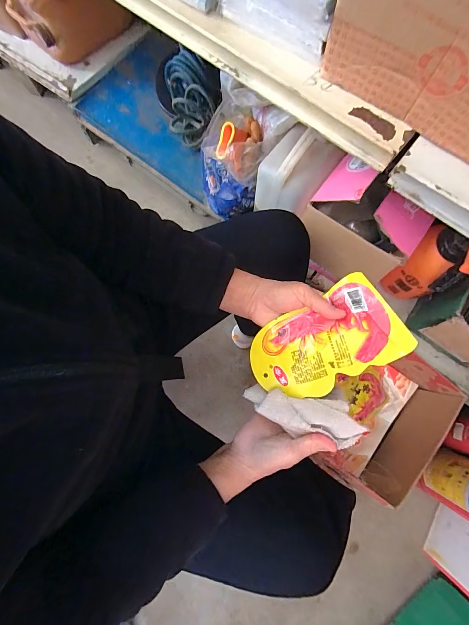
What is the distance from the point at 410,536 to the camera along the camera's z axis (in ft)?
2.673

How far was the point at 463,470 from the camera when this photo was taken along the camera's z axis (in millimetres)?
657

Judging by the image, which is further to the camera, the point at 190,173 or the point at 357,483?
the point at 190,173

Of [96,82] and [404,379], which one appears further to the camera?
[96,82]

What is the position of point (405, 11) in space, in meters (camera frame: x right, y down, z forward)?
(0.197, -0.346, 0.343)

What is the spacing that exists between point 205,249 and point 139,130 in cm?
70.8

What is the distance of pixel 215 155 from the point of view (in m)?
0.646

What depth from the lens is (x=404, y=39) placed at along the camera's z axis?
365mm

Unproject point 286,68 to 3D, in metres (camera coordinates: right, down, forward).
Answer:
(0.080, -0.377, 0.460)

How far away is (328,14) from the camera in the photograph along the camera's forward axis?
39.3 centimetres

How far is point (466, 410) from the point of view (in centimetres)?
73.2

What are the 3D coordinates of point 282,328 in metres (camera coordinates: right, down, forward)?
(0.058, 0.020, 0.366)

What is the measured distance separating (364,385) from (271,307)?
1.624 ft

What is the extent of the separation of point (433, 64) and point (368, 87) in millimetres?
88

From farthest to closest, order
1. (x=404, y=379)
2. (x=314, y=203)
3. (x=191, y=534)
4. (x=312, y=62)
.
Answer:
(x=404, y=379) > (x=314, y=203) > (x=312, y=62) > (x=191, y=534)

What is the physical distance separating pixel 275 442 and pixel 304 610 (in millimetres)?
746

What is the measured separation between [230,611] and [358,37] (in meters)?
1.204

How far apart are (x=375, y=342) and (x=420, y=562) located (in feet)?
2.816

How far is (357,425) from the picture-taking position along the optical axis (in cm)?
32.9

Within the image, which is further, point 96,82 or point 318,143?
point 96,82

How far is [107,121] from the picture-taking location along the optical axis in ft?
2.942

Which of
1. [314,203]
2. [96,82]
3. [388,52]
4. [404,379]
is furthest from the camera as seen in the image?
[96,82]

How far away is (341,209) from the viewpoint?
598mm
